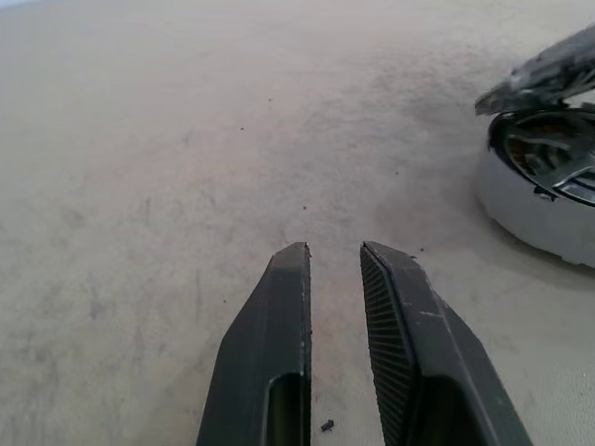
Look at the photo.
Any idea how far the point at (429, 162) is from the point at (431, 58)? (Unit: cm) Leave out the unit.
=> 16.1
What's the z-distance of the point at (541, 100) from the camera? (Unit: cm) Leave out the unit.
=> 17.3
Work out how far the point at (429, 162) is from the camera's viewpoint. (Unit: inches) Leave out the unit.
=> 7.9
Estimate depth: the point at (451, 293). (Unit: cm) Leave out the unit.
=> 13.9
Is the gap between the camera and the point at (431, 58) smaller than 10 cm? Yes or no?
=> No
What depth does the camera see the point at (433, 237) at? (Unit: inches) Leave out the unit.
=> 6.3
